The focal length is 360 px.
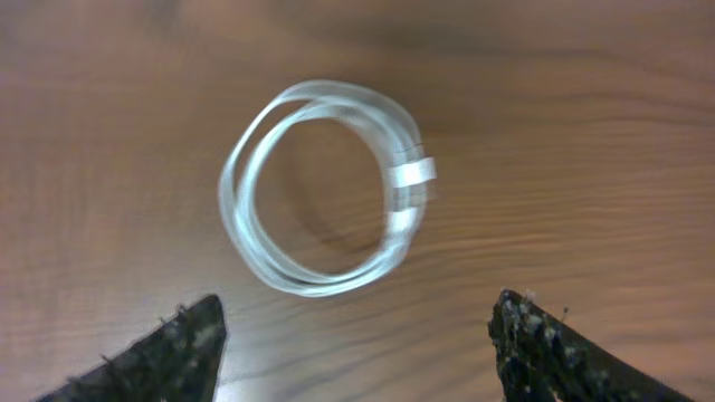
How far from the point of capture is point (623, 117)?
0.25m

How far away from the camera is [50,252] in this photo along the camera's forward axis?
0.22m

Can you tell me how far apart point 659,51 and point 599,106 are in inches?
2.37

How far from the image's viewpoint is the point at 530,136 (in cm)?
24.4

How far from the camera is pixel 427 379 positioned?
238 millimetres

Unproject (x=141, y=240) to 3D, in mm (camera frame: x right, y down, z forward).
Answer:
(-131, 25, 221)

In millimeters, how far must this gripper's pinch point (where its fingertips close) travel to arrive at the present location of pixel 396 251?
144

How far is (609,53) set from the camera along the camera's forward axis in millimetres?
249

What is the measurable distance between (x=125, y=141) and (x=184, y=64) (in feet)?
0.20

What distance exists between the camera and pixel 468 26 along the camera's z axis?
0.24 metres

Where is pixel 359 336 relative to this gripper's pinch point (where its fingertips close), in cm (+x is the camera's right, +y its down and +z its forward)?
(0.3, 5.4, 13.9)

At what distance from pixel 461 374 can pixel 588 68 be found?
226mm

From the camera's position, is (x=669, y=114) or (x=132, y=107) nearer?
(x=132, y=107)

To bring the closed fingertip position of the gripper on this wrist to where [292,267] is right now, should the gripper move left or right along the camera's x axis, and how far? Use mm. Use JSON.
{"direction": "left", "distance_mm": 39}

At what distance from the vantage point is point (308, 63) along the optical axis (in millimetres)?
231

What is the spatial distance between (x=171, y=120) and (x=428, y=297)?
198 millimetres

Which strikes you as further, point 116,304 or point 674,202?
point 674,202

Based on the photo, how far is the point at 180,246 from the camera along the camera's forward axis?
0.22 metres

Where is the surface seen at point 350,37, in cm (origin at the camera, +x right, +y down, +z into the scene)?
(-0.3, -10.4, 23.3)

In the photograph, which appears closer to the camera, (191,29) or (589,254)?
(191,29)

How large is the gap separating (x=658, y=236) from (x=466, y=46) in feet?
0.62

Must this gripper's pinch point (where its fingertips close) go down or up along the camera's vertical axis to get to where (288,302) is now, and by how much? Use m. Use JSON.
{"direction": "down", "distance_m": 0.030}

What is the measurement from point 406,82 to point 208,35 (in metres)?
0.13

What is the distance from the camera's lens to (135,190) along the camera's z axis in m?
0.22

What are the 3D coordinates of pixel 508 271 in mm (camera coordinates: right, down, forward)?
(104, 49, 242)
